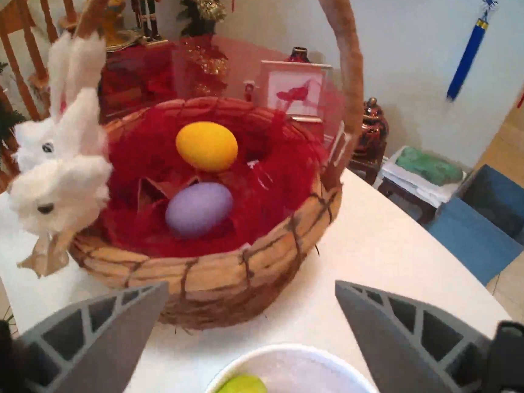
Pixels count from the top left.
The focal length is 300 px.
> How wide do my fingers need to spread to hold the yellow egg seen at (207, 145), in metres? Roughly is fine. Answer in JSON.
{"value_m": 0.05}
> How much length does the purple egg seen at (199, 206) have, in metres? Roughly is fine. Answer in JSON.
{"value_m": 0.05}
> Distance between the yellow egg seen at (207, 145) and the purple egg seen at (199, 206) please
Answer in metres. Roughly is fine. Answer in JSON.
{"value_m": 0.05}
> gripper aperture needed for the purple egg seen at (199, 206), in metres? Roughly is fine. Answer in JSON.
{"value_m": 0.04}
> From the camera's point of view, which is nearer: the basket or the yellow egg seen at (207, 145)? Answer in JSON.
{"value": "basket"}
